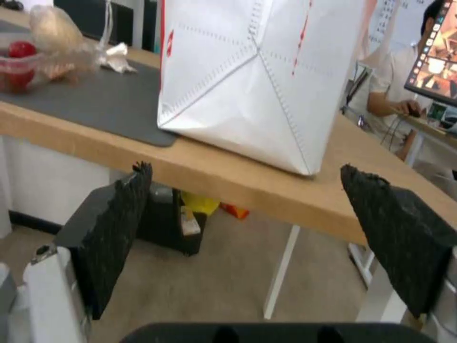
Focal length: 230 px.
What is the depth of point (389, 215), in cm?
9.0
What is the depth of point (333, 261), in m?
1.536
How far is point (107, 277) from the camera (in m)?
0.082
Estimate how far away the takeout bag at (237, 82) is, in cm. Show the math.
Actual span ≈ 21.6 cm
Edge pixels: (161, 80), (343, 87)
Apparent span = √((343 − 161)² + (87 − 80)²) = 182 px
Depth = focal length × actual span / apparent span = 230 × 21.6 / 182 = 27.3 cm
